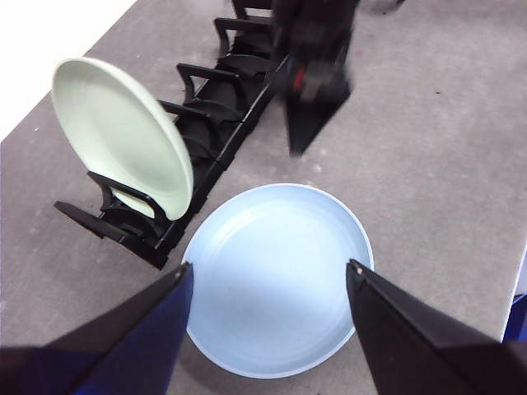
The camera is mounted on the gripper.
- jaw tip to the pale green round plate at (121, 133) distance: 361 mm
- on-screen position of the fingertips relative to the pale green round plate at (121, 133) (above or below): below
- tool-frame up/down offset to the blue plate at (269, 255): down: 128 mm
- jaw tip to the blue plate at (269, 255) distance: 272 mm
